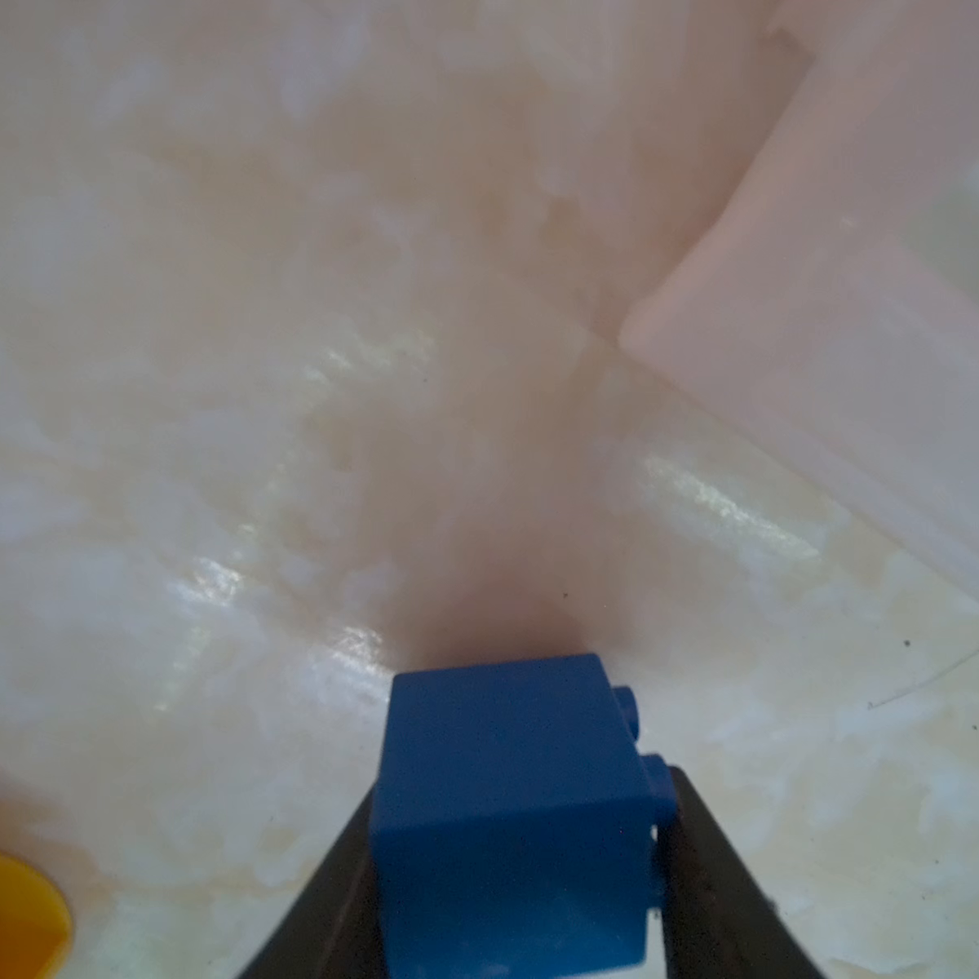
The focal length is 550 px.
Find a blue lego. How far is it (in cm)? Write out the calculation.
Position in the image: (521, 800)
Edge pixels: (369, 837), (675, 805)
Span in the image = sqrt((675 - 369)^2 + (837 - 805)^2) = 308 px
Actual span ≈ 4.2 cm
Depth = focal length * actual span / span in the image = 550 * 4.2 / 308 = 7.5 cm
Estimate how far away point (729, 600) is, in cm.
11.2
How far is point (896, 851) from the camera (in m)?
0.133
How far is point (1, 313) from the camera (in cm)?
9.0
